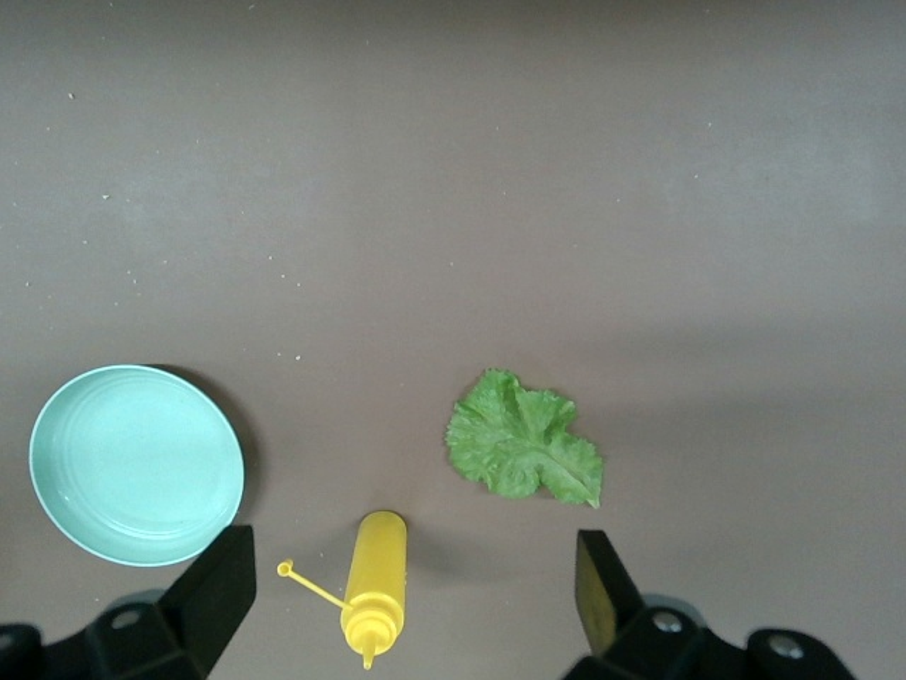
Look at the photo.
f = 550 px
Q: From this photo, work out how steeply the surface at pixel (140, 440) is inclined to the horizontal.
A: Approximately 1°
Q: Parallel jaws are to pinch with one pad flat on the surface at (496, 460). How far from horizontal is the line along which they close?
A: Approximately 77°
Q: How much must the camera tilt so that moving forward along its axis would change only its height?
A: Approximately 9°
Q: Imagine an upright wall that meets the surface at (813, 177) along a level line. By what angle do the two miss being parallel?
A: Approximately 90°
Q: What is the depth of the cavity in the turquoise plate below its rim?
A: Approximately 2 centimetres
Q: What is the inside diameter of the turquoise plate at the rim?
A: Approximately 19 centimetres
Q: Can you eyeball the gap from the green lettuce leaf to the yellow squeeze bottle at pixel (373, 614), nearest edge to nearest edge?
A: Approximately 7 centimetres
